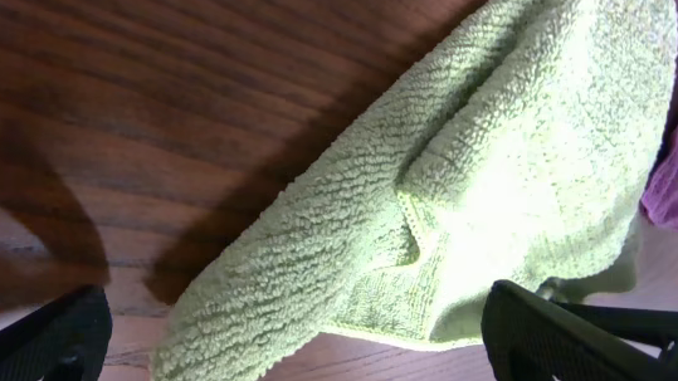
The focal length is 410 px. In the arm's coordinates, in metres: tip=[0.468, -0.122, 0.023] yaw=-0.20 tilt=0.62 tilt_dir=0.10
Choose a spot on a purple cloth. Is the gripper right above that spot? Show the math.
Purple cloth: at (664, 201)
Where the gripper would land: (272, 291)
Gap right in the image ≈ 0.386 m
Gap up in the image ≈ -0.067 m, ignoring height (the point only appears above the landing spot because of the viewpoint)
Image right, in the arm's axes = (cos(yaw), sin(yaw)) = (cos(-0.20), sin(-0.20)) = (0.980, -0.199)
Image up, in the arm's axes = (-sin(yaw), cos(yaw)) = (0.199, 0.980)
Move = gap right × image right + gap up × image up = 0.386 × (0.980, -0.199) + (-0.067) × (0.199, 0.980) = (0.365, -0.142) m
New position = tip + move = (0.468, -0.122) + (0.365, -0.142) = (0.833, -0.264) m
Length of the move = √(0.365² + (-0.142)²) = 0.392 m
Lined up (within 0.02 m)? 0.392 ≥ 0.02, so no
